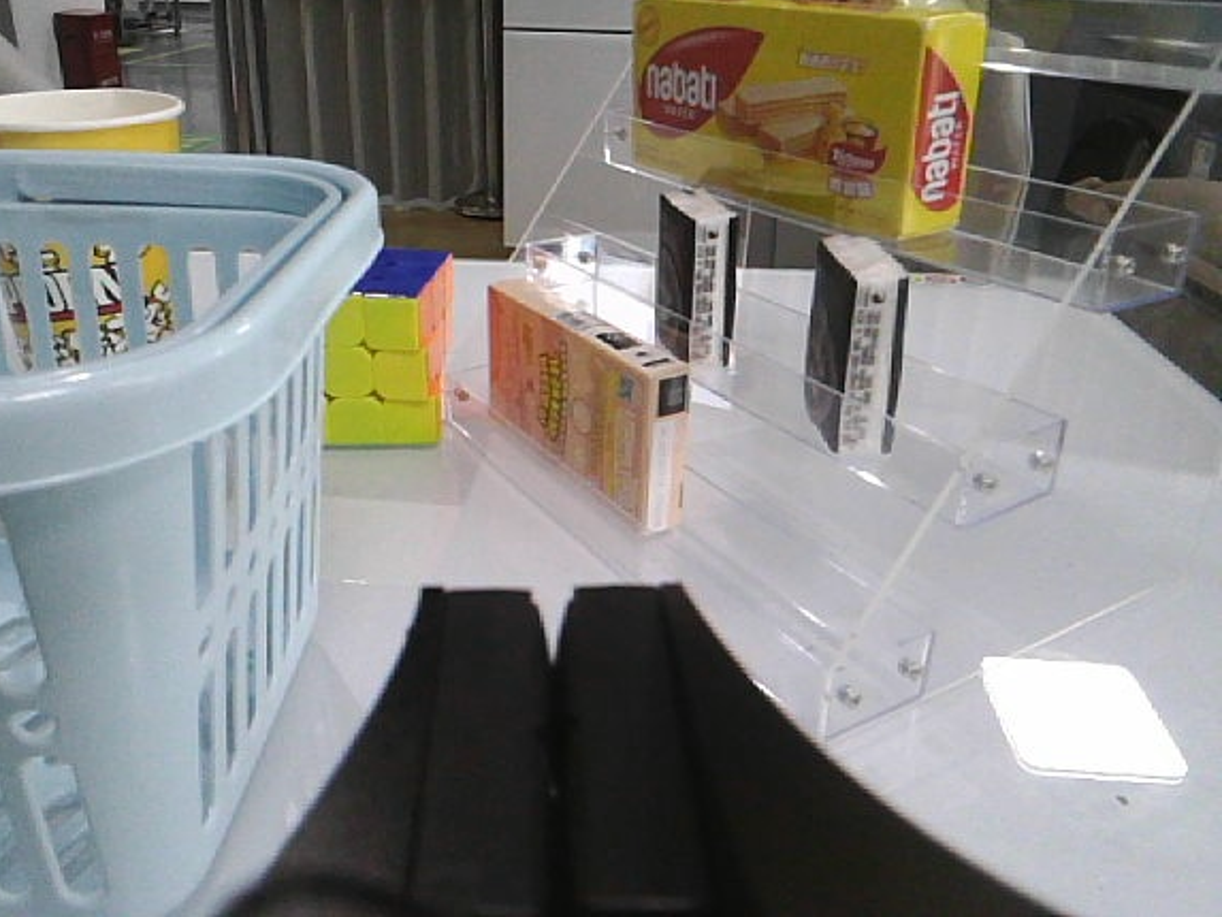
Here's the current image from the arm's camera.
Prompt: Which is the wider of the two in real life, the tissue or the nabati box near column 805, row 77?
Response: nabati box

Prompt: What 3D move in camera directions (left/right, up/down, forward/back) takes the white square near column 1082, row 715 to the position of the nabati box near column 805, row 77? [cm] Positive means right and up and forward.
Response: [-8.3, 25.8, 7.5]

Prompt: With respect to the colour cube near column 387, row 346, what is the relative position of the white square near column 1082, row 715 along the camera's left/right, up/down and forward/back axes? [cm] Positive means right and up and forward.
Response: [28.0, -14.2, -16.4]

Prompt: Which is it in the photo: is the white square to the left or to the right of the orange box near column 583, row 401?
Response: right

Prompt: Taking the white square as the fixed target, in which direction, right or left, must the tissue travel within the frame?
Response: right

Prompt: To get the nabati box near column 805, row 77 onto the tissue, is the required image direction down or up?
Response: down

